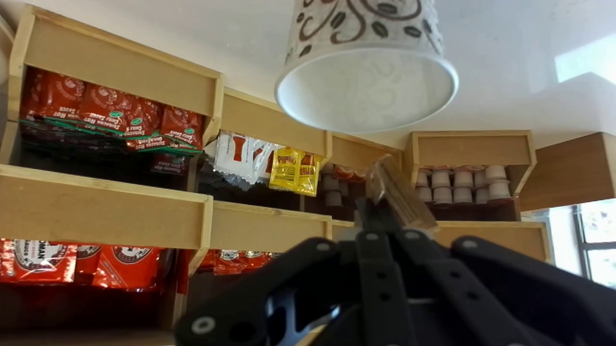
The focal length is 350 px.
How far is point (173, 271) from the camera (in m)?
0.344
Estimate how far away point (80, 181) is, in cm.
27.7
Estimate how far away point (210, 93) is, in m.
0.355
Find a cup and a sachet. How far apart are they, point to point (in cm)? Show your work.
Cup: at (361, 28), depth ≈ 14.4 cm
Sachet: at (407, 200), depth ≈ 15.8 cm
Offset in the image plane ≈ 7.5 cm
Depth offset = 15.8 - 14.4 = 1.4 cm
Total distance = √(offset in the image plane² + depth offset²) = √(7.5² + 1.4²) = 7.6 cm
